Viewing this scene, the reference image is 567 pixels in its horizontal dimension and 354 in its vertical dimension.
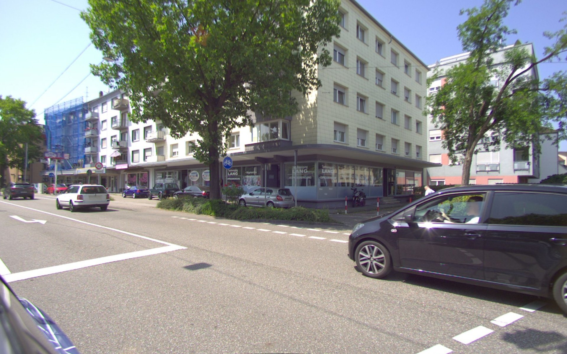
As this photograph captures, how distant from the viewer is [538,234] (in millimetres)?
3480

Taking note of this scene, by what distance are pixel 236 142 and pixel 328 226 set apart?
16.3 m

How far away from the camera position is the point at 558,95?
59.4ft

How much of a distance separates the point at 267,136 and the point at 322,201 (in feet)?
23.7

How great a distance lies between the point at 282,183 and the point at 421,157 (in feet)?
60.4

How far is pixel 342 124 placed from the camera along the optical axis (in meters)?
21.8

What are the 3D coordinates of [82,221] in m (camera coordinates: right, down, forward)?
(-8.60, 1.94, 12.90)

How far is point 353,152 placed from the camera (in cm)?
1905

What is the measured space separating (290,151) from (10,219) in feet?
47.5

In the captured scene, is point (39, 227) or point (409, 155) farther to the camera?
point (409, 155)

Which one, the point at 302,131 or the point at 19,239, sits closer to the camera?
the point at 19,239

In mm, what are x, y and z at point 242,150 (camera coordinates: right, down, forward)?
(-3091, -2050, 24805)

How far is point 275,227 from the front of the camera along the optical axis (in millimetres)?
11495

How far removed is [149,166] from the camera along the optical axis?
108 feet

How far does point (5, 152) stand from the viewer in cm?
5802

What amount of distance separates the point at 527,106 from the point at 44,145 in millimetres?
88081

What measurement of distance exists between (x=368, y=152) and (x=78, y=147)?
51.2 meters

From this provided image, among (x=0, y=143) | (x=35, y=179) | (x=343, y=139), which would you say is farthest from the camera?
(x=35, y=179)

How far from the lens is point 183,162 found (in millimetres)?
27742

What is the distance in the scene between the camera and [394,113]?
29436mm

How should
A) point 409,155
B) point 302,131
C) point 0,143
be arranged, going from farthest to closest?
point 0,143 > point 409,155 > point 302,131

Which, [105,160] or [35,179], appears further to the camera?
[35,179]

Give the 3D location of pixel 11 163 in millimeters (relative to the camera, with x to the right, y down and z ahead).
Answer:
(-54476, -2438, 60015)
